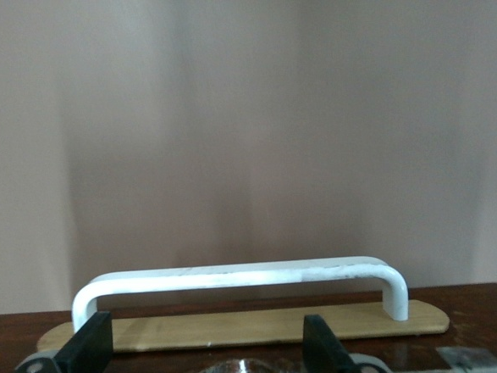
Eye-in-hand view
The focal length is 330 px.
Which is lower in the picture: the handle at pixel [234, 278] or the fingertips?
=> the fingertips
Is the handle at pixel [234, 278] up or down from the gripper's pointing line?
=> up
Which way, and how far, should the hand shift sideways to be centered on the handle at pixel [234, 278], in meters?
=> 0.014 to the right
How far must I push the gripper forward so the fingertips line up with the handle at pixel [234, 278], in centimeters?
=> 1.4
